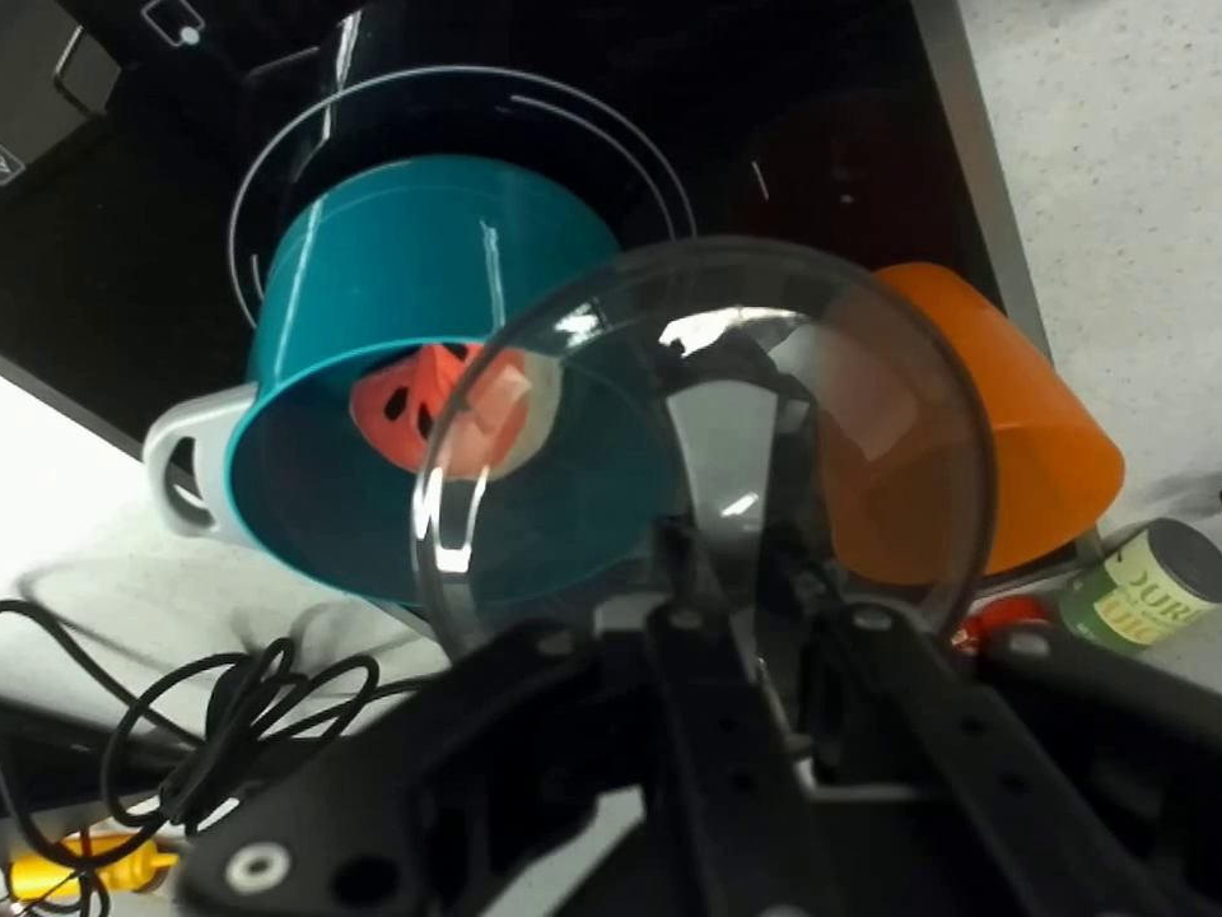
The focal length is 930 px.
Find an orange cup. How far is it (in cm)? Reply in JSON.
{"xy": [1057, 454], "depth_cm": 27.2}
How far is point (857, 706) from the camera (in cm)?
11.4
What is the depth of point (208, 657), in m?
0.466
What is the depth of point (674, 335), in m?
0.173
